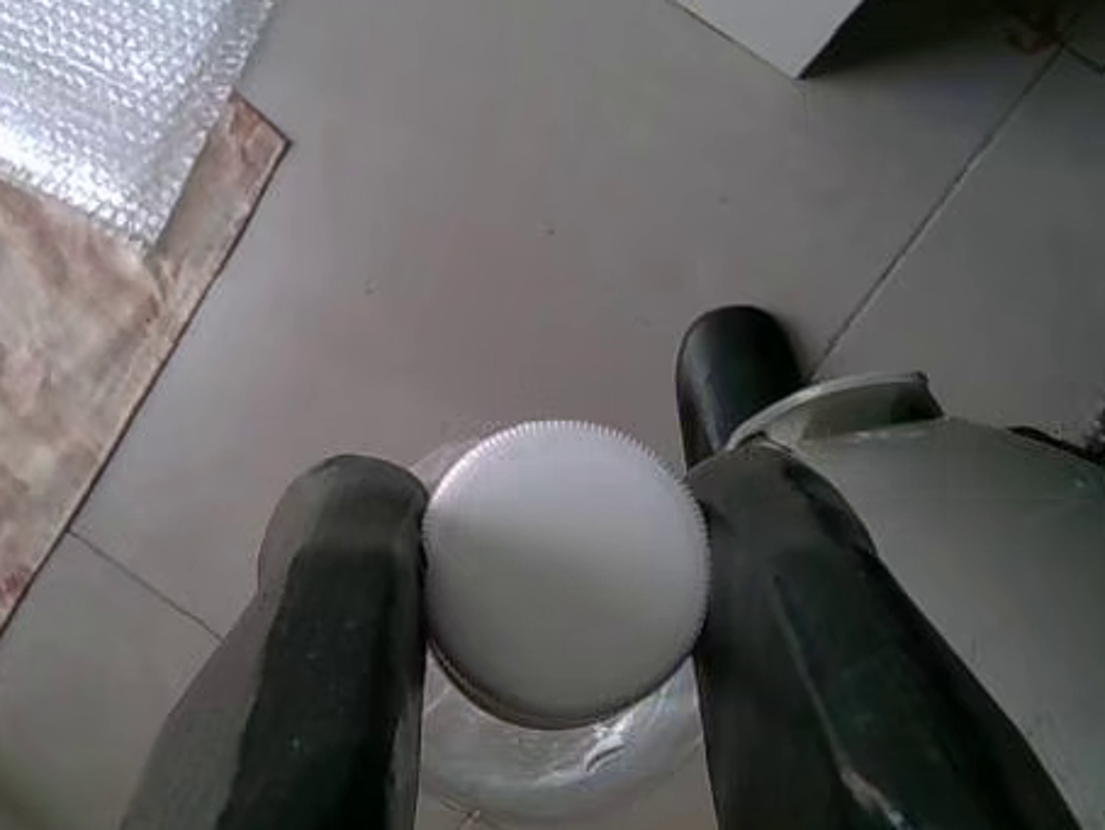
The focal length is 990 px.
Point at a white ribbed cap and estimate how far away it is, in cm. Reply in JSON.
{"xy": [563, 539], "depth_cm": 8.6}
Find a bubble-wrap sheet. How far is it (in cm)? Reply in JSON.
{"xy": [66, 23], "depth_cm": 57.1}
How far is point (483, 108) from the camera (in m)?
0.57
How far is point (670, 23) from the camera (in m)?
0.54
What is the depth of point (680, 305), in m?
0.58
